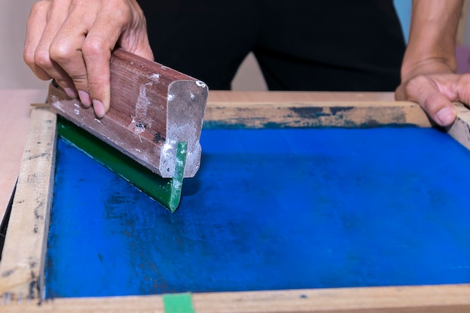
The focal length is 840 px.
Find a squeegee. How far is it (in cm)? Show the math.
Pixel: (140, 125)
Edges: (53, 82), (199, 157)
Size in pixels = √((199 - 53)² + (157 - 82)²) = 164 px
Physical size ≈ 17.0 cm
Depth = focal length · physical size / size in pixels = 840 · 17.0 / 164 = 87.1 cm
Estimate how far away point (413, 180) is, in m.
0.959
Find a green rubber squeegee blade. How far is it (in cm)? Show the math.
Pixel: (129, 165)
Edges: (57, 127), (180, 191)
Size in pixels = √((180 - 57)² + (191 - 127)²) = 139 px
Physical size ≈ 15.0 cm
Depth = focal length · physical size / size in pixels = 840 · 15.0 / 139 = 90.6 cm
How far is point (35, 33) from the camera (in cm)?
95.2
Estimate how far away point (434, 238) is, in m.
0.851
